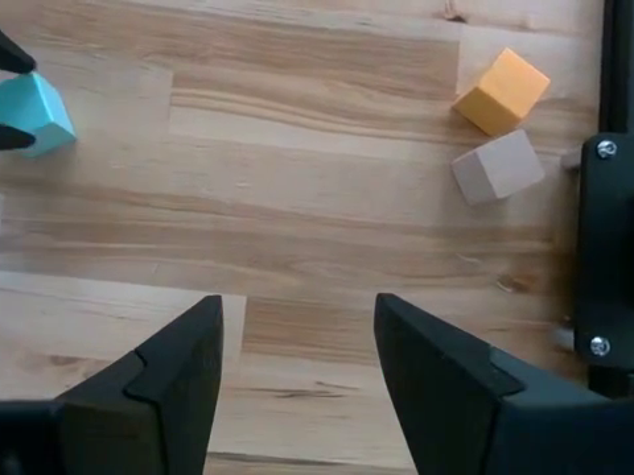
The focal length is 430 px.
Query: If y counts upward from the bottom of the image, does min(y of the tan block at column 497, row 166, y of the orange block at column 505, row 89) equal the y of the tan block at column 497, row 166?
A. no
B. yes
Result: B.
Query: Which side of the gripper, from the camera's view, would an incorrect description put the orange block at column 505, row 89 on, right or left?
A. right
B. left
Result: B.
